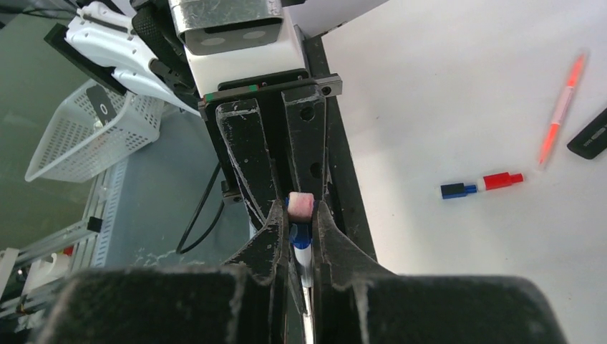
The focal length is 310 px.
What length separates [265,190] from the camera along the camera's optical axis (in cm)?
16.1

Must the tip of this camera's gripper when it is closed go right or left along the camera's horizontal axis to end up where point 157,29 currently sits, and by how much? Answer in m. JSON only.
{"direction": "left", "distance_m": 0.092}

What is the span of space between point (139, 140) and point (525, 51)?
0.673 metres

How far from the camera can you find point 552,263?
258 mm

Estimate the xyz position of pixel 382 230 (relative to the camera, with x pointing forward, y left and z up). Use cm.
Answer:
(34.0, -8.4, -6.4)

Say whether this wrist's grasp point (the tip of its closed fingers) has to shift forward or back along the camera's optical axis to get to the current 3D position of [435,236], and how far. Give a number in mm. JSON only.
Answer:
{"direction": "forward", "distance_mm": 161}

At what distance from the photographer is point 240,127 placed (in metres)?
0.149

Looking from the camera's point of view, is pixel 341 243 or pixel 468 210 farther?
pixel 468 210

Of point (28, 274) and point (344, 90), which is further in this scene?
point (28, 274)

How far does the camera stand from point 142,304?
0.105 feet

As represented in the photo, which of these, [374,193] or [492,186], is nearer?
[492,186]

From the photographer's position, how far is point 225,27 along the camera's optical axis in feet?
0.434

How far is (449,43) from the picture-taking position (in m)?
0.392

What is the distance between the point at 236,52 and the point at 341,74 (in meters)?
0.335

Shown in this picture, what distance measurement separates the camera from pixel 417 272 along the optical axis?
305 millimetres

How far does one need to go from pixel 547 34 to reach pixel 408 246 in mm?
279

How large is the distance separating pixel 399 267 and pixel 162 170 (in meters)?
0.475

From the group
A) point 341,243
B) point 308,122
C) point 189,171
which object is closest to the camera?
point 341,243

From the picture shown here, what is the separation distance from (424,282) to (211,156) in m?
0.534

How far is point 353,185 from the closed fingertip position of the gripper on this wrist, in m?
0.237

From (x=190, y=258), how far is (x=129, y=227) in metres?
0.192

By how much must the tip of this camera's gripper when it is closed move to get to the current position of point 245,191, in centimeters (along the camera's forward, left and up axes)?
(1.3, 3.0, 0.7)

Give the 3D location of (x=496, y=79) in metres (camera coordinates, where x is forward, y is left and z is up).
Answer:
(0.344, -0.214, 0.104)

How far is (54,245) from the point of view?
0.648 metres

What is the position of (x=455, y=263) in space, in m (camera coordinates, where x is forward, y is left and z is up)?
(0.292, -0.142, -0.087)

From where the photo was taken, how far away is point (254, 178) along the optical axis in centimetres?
15.8

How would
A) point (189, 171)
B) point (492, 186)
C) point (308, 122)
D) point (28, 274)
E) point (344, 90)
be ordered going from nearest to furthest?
1. point (308, 122)
2. point (492, 186)
3. point (344, 90)
4. point (189, 171)
5. point (28, 274)
